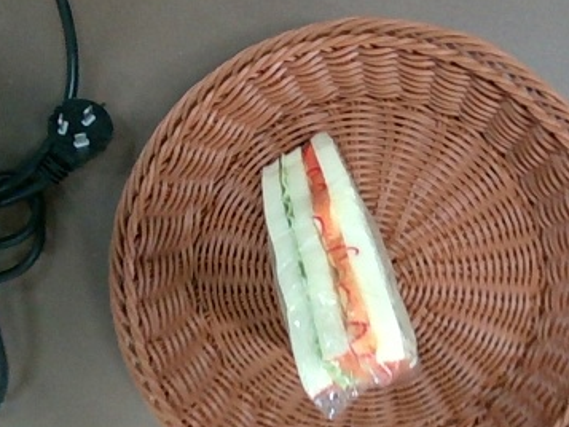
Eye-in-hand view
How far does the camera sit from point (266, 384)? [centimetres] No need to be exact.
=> Roughly 40 centimetres.
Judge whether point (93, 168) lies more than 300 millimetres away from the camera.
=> Yes.
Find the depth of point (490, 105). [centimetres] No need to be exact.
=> Maybe 34 centimetres.
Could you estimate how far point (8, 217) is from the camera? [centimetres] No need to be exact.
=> Looks like 42 centimetres.
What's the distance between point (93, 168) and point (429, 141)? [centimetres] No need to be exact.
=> approx 21 centimetres
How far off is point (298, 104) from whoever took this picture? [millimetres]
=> Looks like 371 millimetres.
